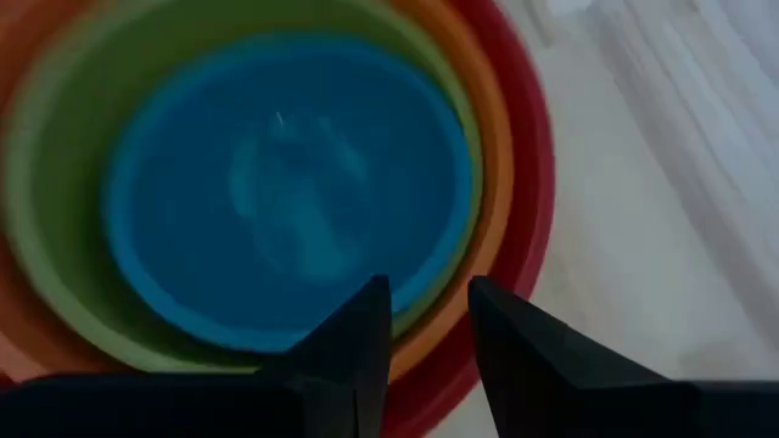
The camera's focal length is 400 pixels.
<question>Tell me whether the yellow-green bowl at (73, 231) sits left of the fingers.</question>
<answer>Yes.</answer>
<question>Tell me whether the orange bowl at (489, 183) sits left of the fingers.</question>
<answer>No.</answer>
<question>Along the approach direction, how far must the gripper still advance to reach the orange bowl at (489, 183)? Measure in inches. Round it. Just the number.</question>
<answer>3</answer>
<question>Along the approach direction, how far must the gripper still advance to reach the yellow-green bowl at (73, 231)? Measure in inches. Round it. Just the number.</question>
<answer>2</answer>
